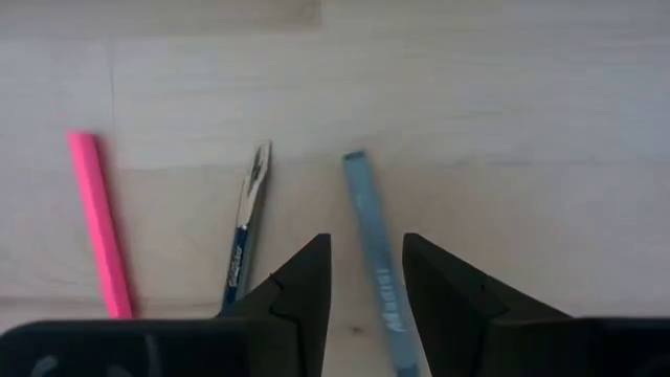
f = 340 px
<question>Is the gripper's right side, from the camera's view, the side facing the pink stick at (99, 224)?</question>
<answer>No.</answer>
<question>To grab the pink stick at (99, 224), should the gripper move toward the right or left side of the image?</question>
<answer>Left.</answer>
